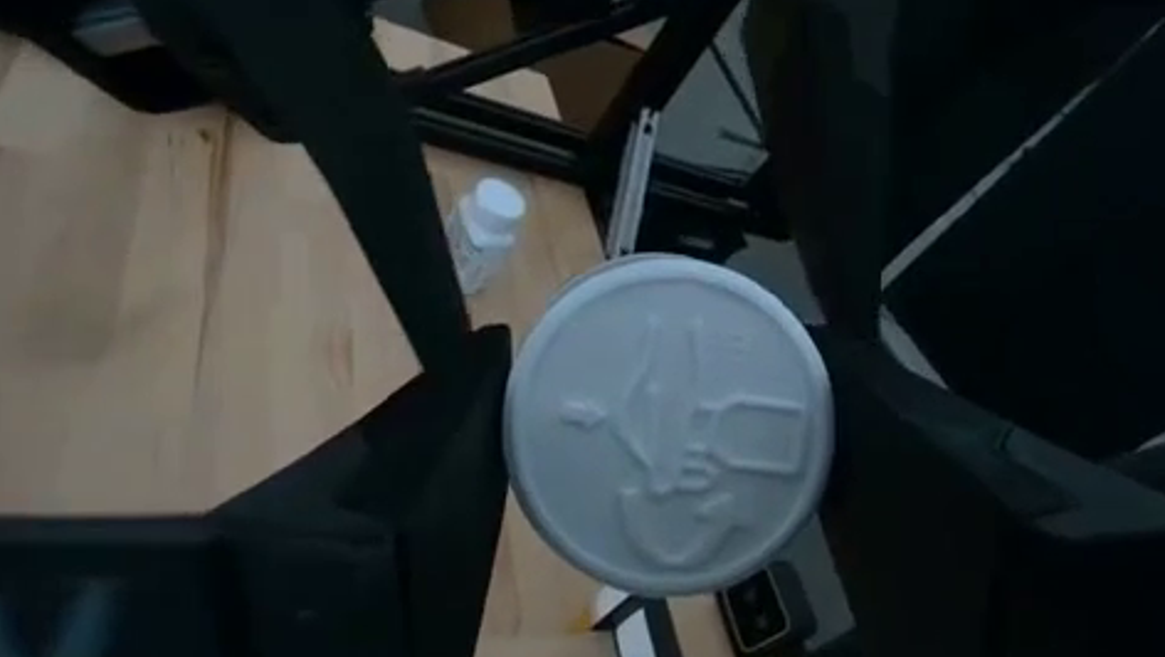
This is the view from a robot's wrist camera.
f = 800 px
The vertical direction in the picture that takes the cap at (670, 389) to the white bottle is up.
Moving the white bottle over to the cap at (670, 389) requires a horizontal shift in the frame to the right.
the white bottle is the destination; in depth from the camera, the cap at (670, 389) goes farther
